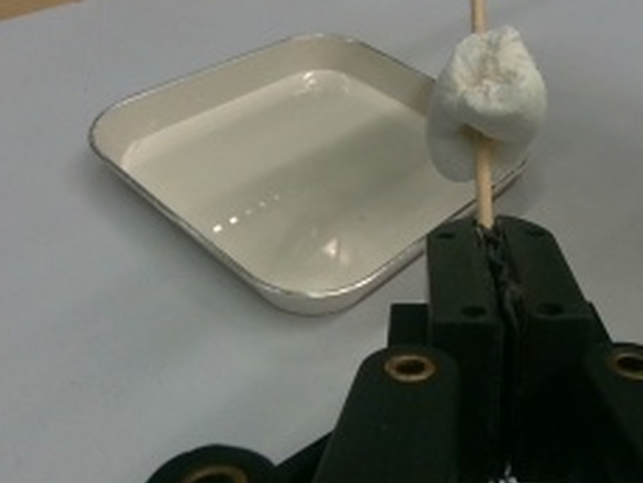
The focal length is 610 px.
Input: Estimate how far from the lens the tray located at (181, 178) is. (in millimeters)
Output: about 277 mm
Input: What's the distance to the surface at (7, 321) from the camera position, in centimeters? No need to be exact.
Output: about 23 cm
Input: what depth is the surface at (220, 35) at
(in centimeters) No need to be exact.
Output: about 38 cm
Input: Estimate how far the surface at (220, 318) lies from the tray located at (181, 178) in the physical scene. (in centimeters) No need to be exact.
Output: about 8 cm
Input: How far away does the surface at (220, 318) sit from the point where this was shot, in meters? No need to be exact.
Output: about 0.22 m
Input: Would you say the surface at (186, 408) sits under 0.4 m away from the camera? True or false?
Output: true
